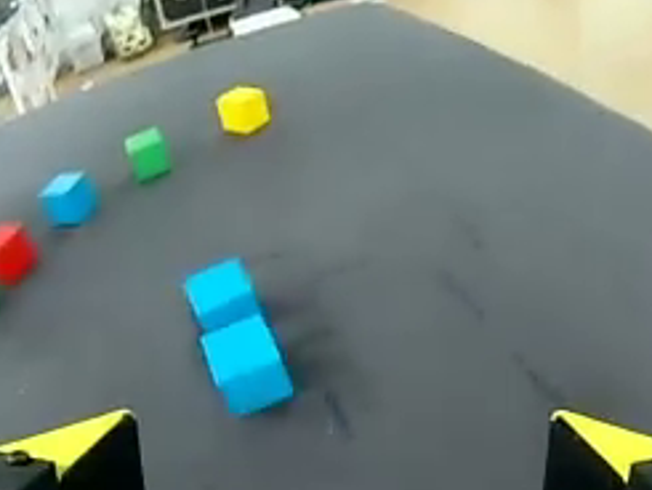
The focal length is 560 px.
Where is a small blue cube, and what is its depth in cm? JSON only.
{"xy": [243, 355], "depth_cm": 23.4}
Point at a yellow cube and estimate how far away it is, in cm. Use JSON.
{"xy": [243, 107], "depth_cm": 46.6}
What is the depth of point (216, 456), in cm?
22.5
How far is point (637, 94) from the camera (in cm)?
207.6
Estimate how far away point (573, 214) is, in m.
0.323
